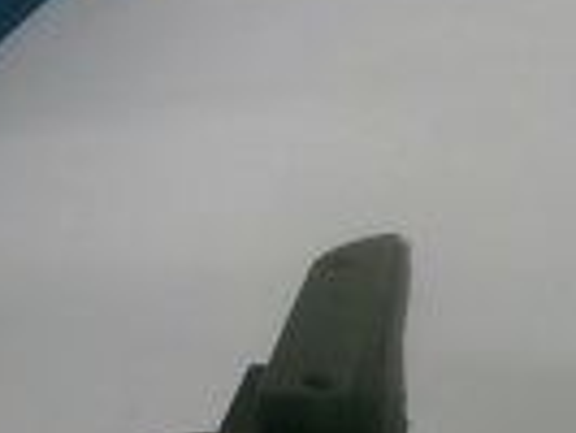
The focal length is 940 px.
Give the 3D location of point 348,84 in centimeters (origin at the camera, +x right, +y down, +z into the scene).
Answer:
(2.1, -4.3, 31.3)

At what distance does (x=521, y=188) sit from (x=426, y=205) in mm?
26

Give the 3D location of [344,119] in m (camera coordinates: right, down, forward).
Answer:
(0.019, -0.030, 0.298)

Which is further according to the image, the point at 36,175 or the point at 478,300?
the point at 36,175

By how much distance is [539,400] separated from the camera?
196mm

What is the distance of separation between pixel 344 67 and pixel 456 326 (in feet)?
0.43

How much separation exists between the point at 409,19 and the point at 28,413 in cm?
18.5

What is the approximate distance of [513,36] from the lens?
1.018 feet

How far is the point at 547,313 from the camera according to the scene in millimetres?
214

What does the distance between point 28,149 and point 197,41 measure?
2.91 inches

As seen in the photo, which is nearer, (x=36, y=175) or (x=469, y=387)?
(x=469, y=387)

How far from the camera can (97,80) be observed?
1.176ft

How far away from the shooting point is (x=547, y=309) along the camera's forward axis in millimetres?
215

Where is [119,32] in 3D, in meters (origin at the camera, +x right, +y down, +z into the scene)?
(-0.063, -0.071, 0.383)

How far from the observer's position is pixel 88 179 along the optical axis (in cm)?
31.0

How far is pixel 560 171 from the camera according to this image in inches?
9.89

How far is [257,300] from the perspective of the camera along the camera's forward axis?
0.804 feet

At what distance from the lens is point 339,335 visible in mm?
82

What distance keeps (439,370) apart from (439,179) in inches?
2.71

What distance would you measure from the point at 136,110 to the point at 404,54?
0.09 meters
